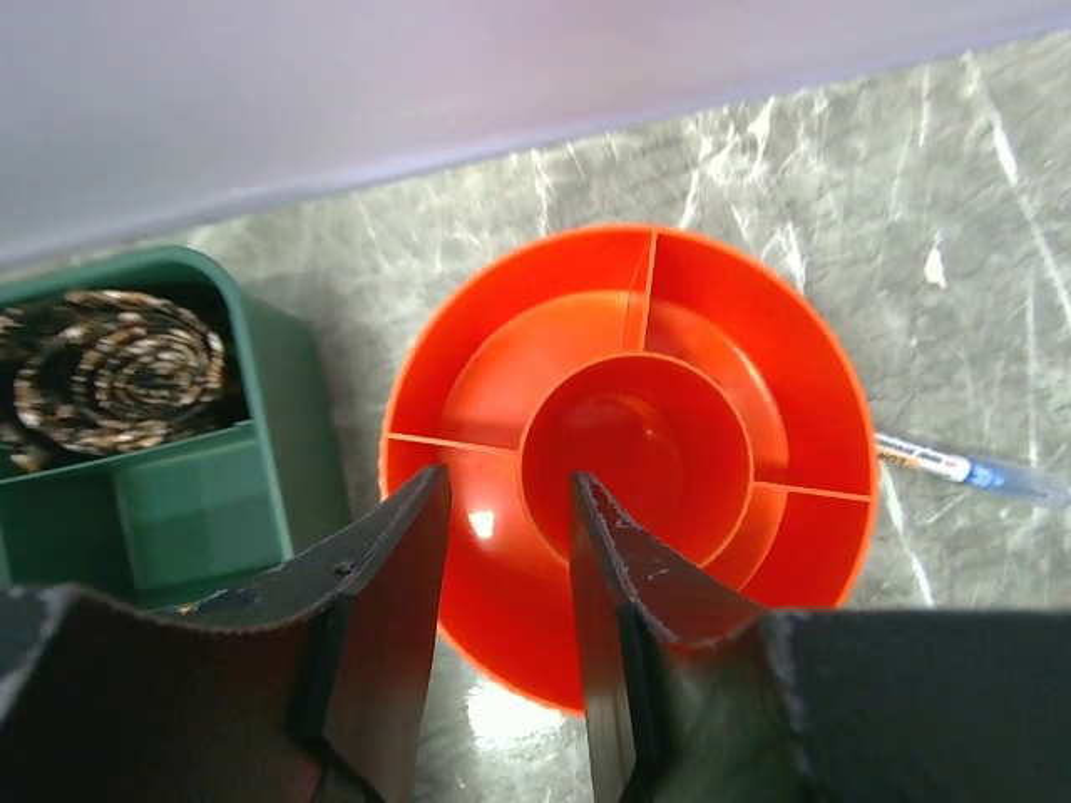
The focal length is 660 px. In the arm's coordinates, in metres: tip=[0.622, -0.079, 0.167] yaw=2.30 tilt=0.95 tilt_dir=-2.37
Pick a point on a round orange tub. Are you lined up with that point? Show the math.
Round orange tub: at (767, 467)
Spot straight below the gripper: (540, 468)
Offset right in the picture ≈ 0.083 m
Offset up in the picture ≈ 0.003 m
Picture right, in the arm's axes = (cos(yaw), sin(yaw)) = (cos(2.30), sin(2.30)) = (-0.666, 0.746)
Picture up, in the arm's axes = (-sin(yaw), cos(yaw)) = (-0.746, -0.666)
Move = offset right · picture right + offset up · picture up = 0.083 · (-0.666, 0.746) + 0.003 · (-0.746, -0.666) = (-0.058, 0.060) m
Target = tip + move = (0.622, -0.079) + (-0.058, 0.060) = (0.564, -0.019) m
Distance to move = √((-0.058)² + 0.060²) = 0.083 m
Lined up (within 0.02 m)? 0.083 ≥ 0.02, so no
